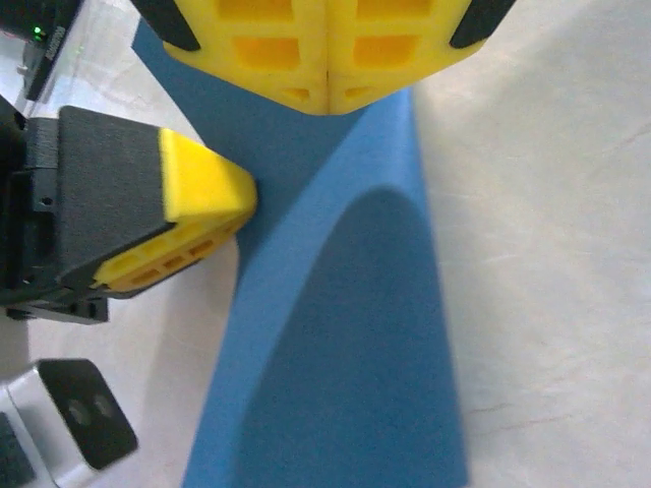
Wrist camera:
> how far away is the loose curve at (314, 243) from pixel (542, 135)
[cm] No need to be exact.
8 cm
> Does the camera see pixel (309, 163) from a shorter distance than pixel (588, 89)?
no
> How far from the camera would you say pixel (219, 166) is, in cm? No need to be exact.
15 cm
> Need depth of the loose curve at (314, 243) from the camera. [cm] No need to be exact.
14 cm
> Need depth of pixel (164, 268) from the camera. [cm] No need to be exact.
16 cm
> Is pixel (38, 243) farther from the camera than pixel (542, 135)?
yes
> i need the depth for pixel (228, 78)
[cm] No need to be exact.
7 cm
